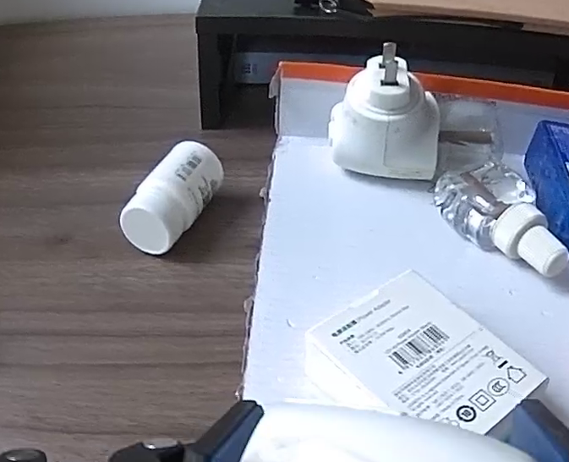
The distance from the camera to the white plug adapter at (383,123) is 31.1 centimeters.
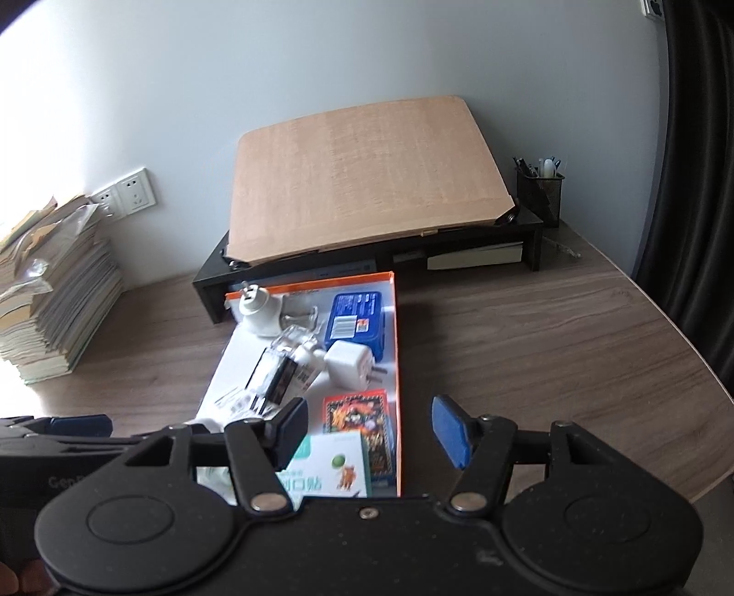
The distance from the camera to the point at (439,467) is 25.5 centimeters.
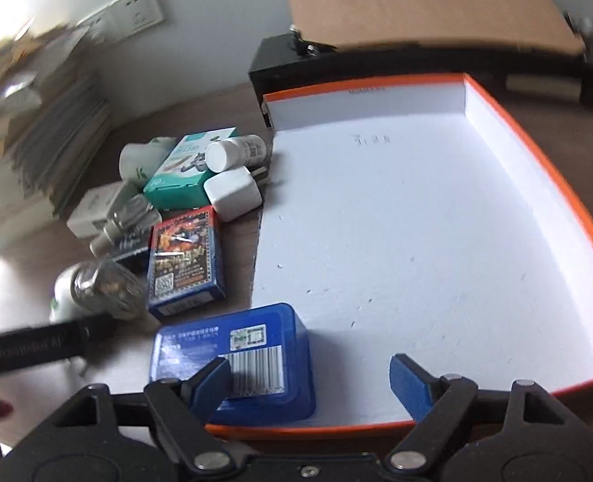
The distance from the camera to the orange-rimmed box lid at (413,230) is 23.5 centimeters.
